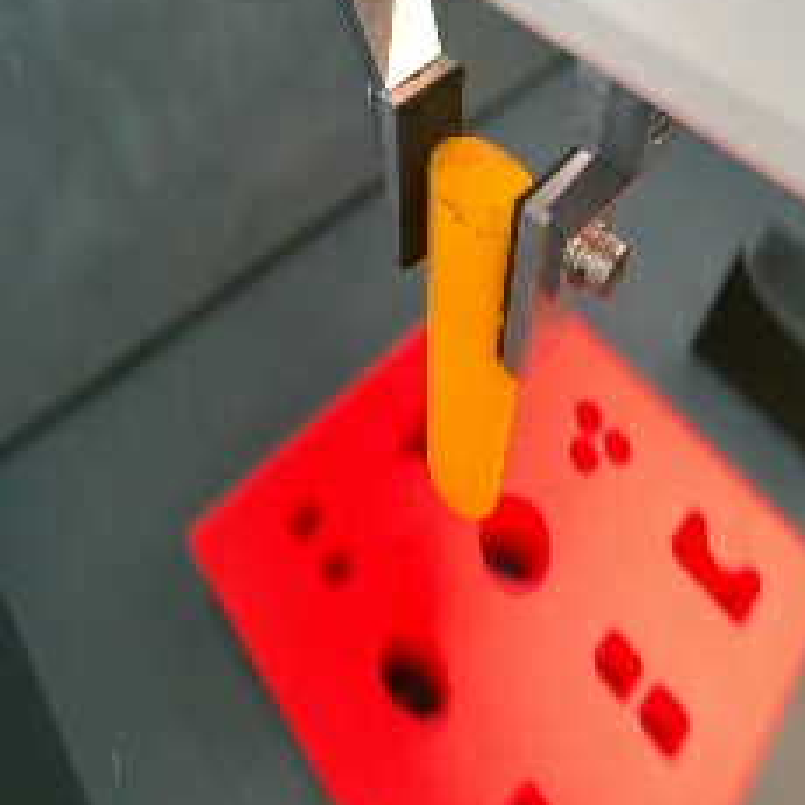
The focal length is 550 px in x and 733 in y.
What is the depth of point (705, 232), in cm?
45.8
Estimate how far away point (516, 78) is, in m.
0.519
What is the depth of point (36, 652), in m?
0.276
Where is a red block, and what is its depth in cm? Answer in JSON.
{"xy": [610, 656], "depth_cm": 26.1}
